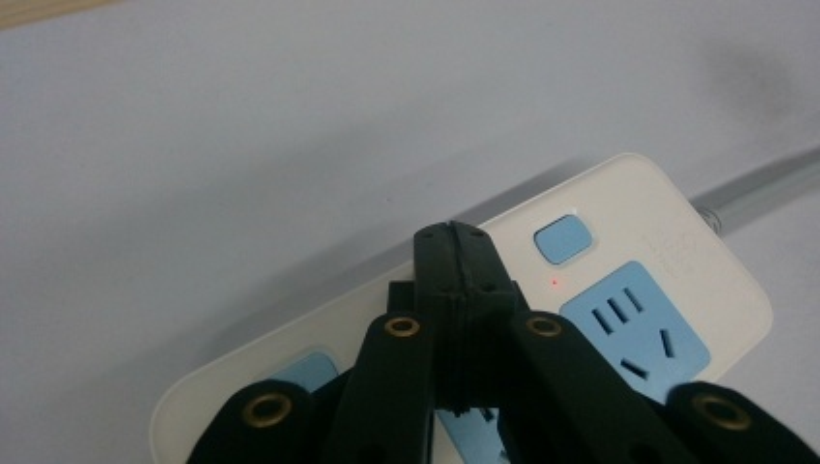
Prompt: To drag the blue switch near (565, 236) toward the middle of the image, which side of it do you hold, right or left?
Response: Left.

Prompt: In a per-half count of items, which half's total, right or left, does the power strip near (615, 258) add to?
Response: Right.

